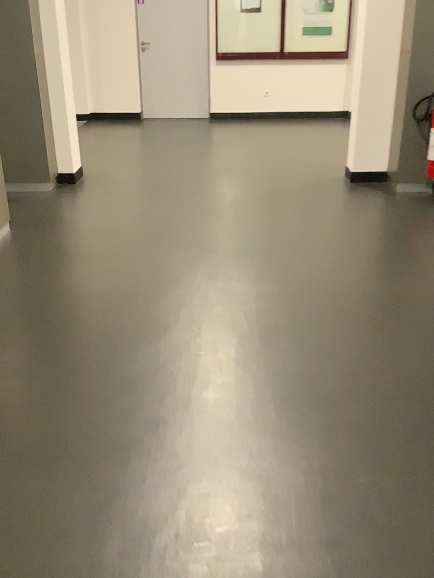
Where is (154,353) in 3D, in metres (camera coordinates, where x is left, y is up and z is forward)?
(0.28, -0.29, 2.83)

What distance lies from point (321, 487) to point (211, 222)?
9.39 feet

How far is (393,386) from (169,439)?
949 mm

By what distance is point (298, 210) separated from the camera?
16.1 feet

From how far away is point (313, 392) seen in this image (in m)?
2.53

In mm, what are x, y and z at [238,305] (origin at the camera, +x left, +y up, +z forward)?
(-112, -87, 3290)

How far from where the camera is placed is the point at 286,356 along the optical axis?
2799 mm

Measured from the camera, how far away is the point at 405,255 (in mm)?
3997

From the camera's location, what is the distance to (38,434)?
2295 millimetres

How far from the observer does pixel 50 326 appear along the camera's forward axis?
3.08 m

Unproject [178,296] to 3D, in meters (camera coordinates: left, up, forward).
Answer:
(0.21, -0.04, 3.40)

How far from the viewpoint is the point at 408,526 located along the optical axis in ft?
6.07

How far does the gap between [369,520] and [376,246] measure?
2.55 metres

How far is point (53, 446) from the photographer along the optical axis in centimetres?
223

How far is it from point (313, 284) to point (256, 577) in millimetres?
2071

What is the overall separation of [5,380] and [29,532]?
911 millimetres

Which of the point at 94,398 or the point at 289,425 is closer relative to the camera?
the point at 289,425

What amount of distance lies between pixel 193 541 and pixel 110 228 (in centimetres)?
301

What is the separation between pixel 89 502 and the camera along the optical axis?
6.44ft
